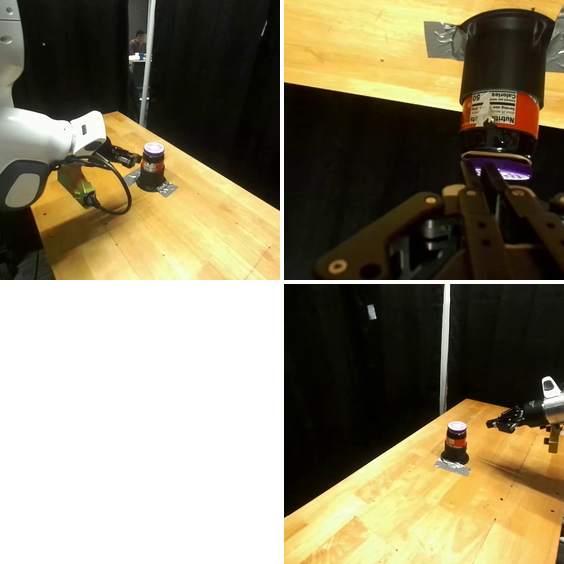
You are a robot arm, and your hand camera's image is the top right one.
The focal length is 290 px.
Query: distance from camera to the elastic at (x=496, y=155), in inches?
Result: 9.5
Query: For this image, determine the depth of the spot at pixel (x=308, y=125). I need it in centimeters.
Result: 68.9
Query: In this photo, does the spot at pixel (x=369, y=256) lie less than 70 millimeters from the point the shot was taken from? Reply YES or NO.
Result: NO
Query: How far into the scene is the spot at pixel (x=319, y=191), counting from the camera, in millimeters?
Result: 663
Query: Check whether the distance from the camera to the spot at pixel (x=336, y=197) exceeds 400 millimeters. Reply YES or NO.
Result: YES
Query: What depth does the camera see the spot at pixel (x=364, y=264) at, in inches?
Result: 3.4
